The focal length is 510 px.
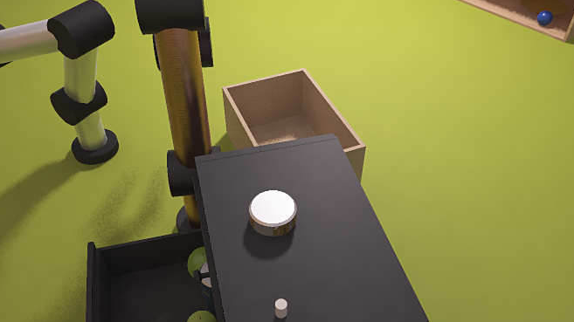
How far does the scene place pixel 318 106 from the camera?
149.4cm

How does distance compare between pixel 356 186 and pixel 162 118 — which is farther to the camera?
pixel 162 118

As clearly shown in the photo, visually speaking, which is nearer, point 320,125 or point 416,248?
point 416,248

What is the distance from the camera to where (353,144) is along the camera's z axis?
52.57 inches

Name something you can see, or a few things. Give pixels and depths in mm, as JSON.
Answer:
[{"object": "can", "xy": [273, 213], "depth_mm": 897}, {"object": "cap", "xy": [280, 308], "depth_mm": 773}]

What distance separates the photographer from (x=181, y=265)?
120.8 centimetres

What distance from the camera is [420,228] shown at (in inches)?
51.93

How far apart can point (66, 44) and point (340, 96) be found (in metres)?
0.89

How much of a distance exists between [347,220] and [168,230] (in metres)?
0.56

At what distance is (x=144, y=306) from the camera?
1.13m

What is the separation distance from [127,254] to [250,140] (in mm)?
409

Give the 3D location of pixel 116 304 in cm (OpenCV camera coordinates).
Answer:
(-37.9, 31.9, 113.4)

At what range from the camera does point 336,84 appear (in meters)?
1.77

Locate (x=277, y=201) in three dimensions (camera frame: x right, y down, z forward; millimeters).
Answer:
(-17, 72, 917)

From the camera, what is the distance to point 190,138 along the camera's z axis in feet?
3.56

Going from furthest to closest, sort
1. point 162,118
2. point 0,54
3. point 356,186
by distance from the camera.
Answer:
1. point 162,118
2. point 0,54
3. point 356,186

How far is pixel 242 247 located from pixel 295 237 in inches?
3.73

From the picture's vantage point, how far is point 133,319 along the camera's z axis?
3.632 ft
